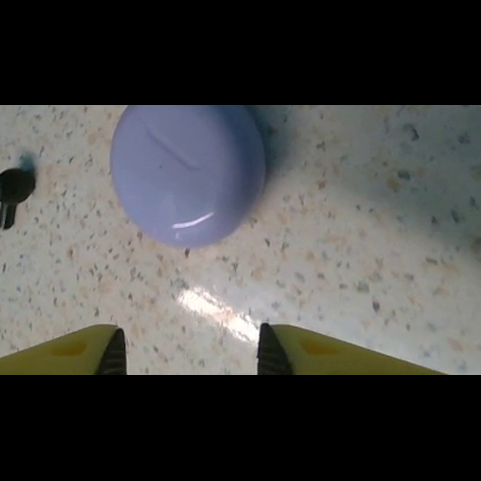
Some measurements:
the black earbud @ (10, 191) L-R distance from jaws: 72 millimeters left
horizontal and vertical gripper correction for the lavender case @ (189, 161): 0 millimeters left, then 18 millimeters up
